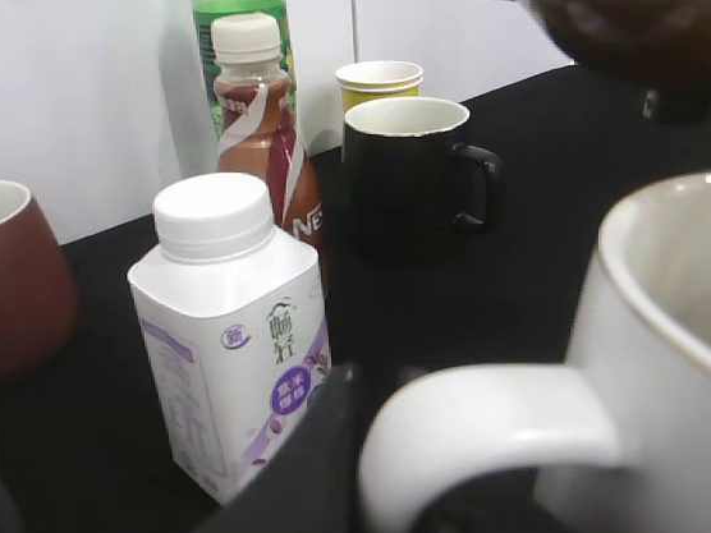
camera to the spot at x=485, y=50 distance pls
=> 684 millimeters
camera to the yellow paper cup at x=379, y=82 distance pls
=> 483 millimeters
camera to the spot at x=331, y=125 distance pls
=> 573 millimeters
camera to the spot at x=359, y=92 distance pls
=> 486 millimeters
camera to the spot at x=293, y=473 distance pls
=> 73 millimeters
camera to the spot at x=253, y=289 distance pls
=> 208 millimeters
